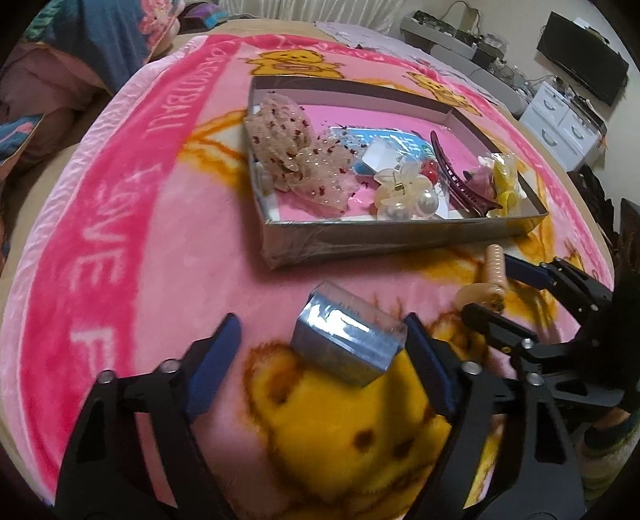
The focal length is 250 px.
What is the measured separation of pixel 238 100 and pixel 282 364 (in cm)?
29.4

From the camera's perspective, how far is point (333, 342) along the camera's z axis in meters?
0.089

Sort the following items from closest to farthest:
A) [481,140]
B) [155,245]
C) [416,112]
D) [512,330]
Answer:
[512,330]
[155,245]
[481,140]
[416,112]

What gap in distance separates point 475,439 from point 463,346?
4.15 inches

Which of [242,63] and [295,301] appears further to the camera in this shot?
[242,63]

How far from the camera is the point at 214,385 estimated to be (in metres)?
0.077

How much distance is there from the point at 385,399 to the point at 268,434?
60 mm

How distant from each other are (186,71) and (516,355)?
21.67 inches

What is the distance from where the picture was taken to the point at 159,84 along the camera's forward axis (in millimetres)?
256

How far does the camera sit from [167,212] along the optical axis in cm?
14.8

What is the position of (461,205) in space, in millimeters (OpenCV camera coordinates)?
(134, -46, 201)

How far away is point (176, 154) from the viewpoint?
183 millimetres

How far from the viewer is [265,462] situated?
0.081 m

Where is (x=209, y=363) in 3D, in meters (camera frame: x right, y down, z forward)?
(-0.040, 0.040, 0.078)

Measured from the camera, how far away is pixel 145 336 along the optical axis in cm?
10.2

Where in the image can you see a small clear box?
(348, 344)

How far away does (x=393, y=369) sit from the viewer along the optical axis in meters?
0.116

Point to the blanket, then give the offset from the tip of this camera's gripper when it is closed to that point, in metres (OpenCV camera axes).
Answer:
(120, 260), offset (-0.128, -0.031, -0.009)

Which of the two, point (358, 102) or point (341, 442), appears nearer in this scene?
point (341, 442)
